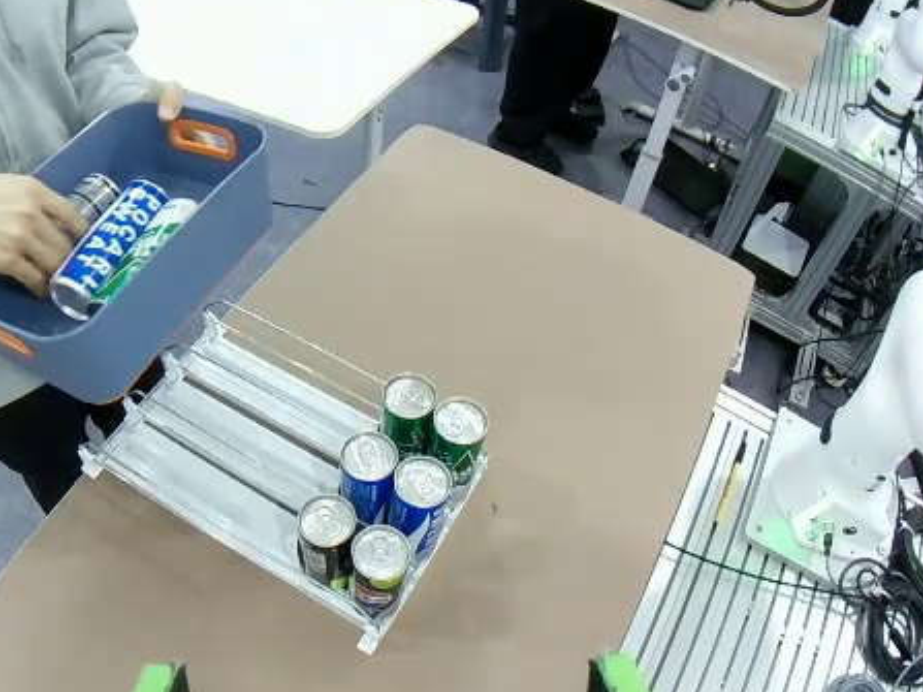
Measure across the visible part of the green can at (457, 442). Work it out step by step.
Real span ≈ 7.6 cm
Edge pixels: (453, 477), (463, 400)
Span in the image = √((463 − 453)² + (477 − 400)²) = 78 px
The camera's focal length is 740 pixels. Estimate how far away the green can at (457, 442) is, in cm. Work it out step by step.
Distance from the camera = focal length × real span / span in the image = 740 × 7.6 / 78 = 72.1 cm
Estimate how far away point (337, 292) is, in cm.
93.6
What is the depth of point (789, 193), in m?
2.13
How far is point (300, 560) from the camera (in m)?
0.74
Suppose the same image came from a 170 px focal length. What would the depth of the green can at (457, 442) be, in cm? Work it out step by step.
Distance from the camera = focal length × real span / span in the image = 170 × 7.6 / 78 = 16.6 cm
